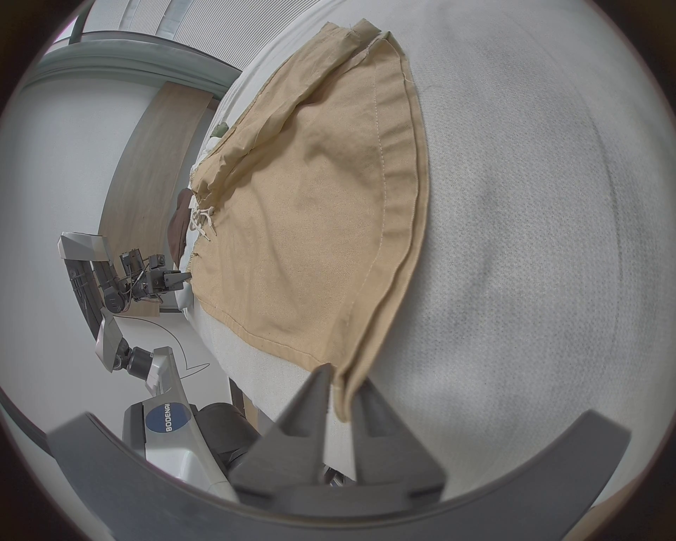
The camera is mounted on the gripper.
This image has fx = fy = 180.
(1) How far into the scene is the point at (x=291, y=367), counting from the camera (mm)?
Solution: 129
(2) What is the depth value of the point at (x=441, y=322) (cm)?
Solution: 7.0
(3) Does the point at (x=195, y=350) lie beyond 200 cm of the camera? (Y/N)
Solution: N
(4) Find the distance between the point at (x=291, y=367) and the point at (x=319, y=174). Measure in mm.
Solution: 143
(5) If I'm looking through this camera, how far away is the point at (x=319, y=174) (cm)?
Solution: 11.5
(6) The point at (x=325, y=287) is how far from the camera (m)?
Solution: 0.106
